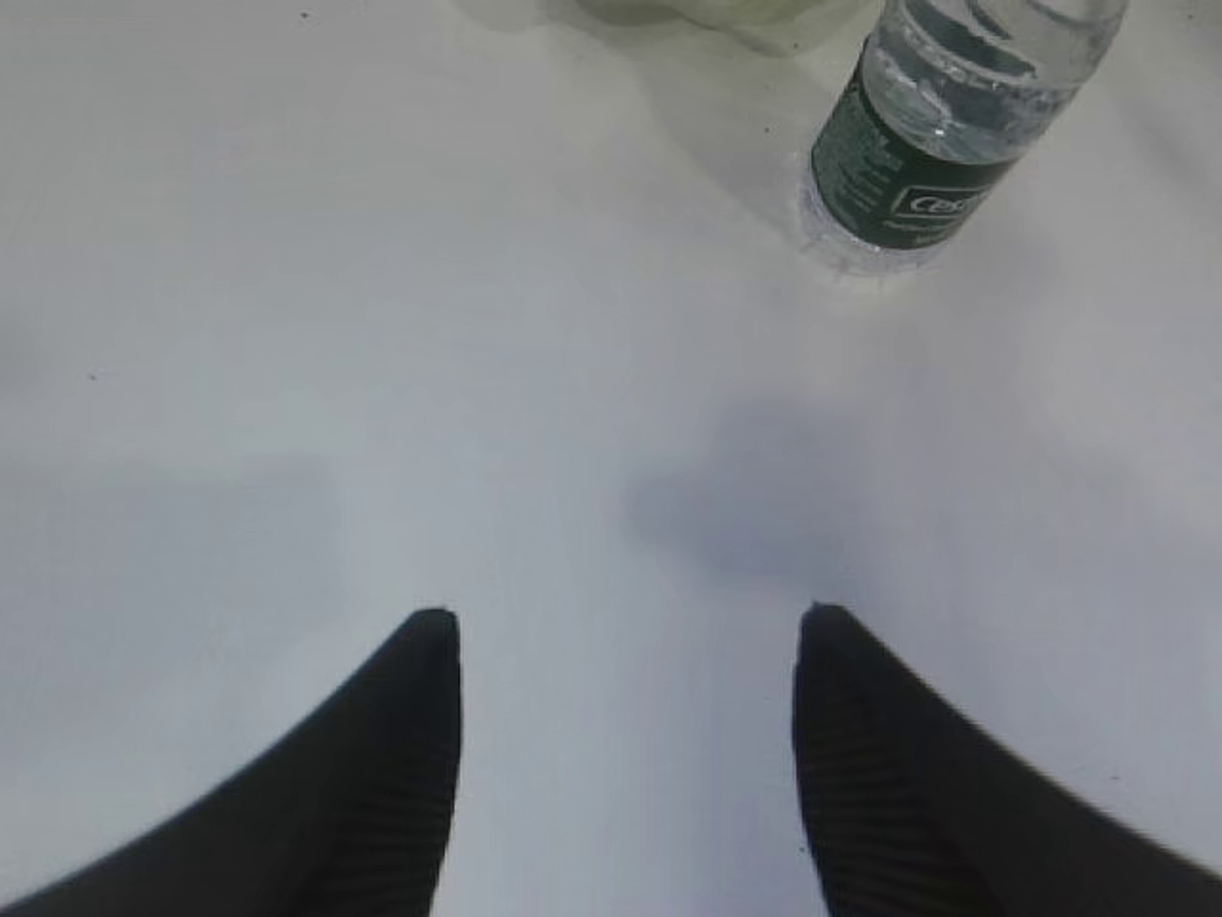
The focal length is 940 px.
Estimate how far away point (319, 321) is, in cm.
33.3
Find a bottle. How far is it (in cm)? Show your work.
Position in the image: (961, 81)
Edge pixels: (870, 40), (1015, 162)
Span in the image = √((1015 − 870)² + (162 − 40)²) = 189 px
Physical span ≈ 5.6 cm
Distance from the camera = focal length × physical span / span in the image = 940 × 5.6 / 189 = 27.9 cm
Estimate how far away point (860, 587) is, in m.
0.32
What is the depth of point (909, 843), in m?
0.08
